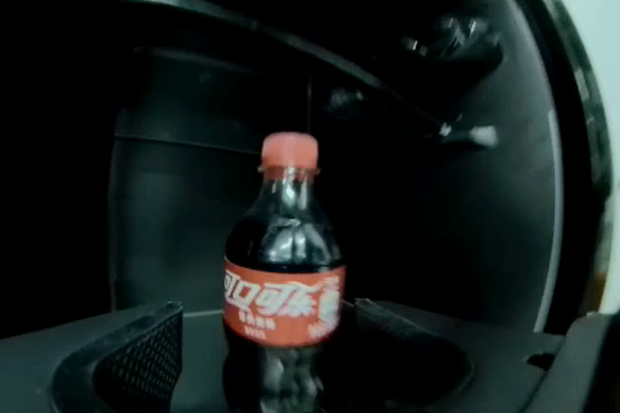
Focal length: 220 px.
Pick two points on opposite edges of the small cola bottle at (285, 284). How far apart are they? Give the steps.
Real span ≈ 5.1 cm
Edge pixels: (224, 283), (343, 286)
Span in pixels = √((343 − 224)² + (286 − 283)²) = 119 px
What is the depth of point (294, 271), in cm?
7.9
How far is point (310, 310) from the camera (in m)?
0.080
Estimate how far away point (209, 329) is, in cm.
21.8
